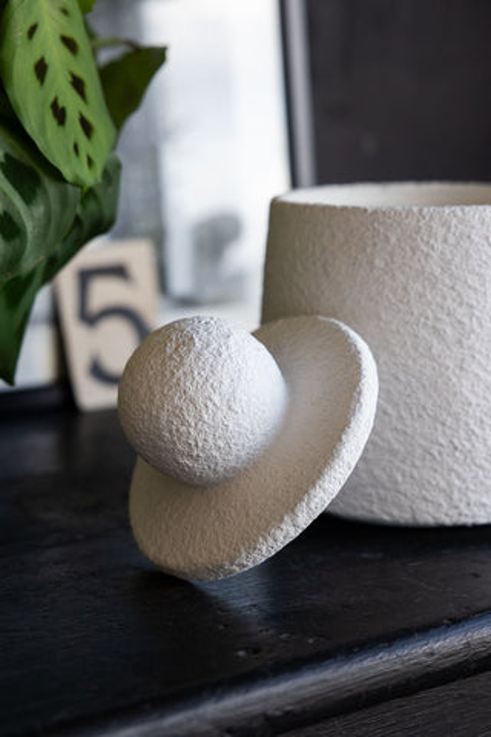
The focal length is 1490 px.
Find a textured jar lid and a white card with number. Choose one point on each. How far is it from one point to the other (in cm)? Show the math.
Textured jar lid: pixel (278, 467), depth ≈ 60.0 cm
White card with number: pixel (106, 315), depth ≈ 96.3 cm
Difference in the image plane ≈ 12.7 cm
Depth difference = 96.3 - 60.0 = 36.3 cm
Total distance = √(difference in the image plane² + depth difference²) = √(12.7² + 36.3²) = 38.5 cm
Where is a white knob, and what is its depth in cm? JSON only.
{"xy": [201, 399], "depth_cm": 58.8}
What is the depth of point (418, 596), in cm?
61.4
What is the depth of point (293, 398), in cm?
62.1
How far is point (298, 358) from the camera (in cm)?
63.5
